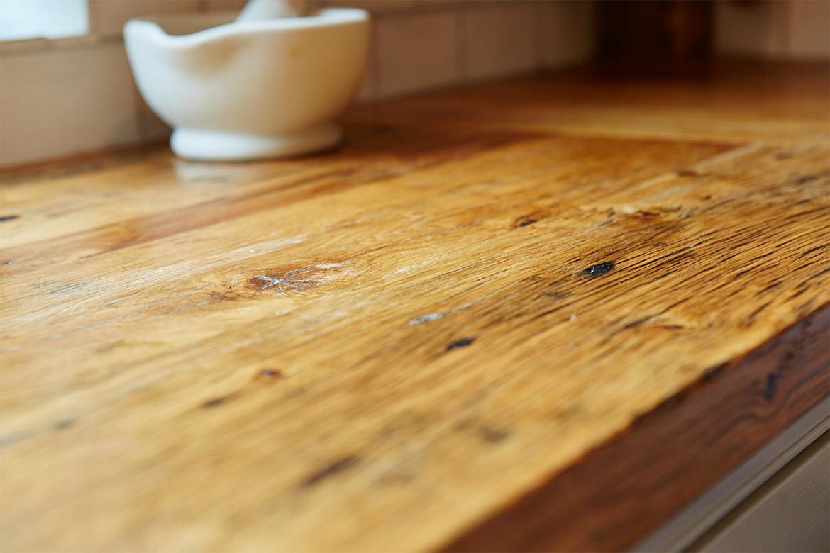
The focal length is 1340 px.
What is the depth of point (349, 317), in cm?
52.8
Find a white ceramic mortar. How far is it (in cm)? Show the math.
Position in the image: (250, 79)
Edge pixels: (135, 79), (361, 78)
Apparent size = sqrt((361 - 135)**2 + (79 - 78)**2) = 226 px
Actual size ~ 13.0 cm
Distance from the camera = focal length * actual size / apparent size = 1340 * 13.0 / 226 = 77.1 cm
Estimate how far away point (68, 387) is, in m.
0.492
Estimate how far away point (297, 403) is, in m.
0.477
